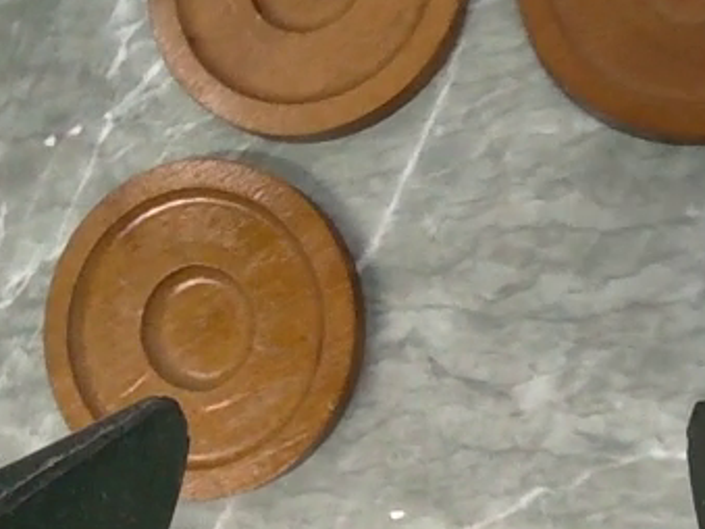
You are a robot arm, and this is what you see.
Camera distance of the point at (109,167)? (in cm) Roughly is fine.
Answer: 33cm
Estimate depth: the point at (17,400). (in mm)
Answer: 329mm
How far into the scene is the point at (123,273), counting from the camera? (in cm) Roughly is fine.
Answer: 31cm
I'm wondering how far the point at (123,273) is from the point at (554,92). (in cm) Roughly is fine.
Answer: 15cm
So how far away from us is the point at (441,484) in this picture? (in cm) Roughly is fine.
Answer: 28cm
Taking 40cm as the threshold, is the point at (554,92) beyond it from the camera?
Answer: no
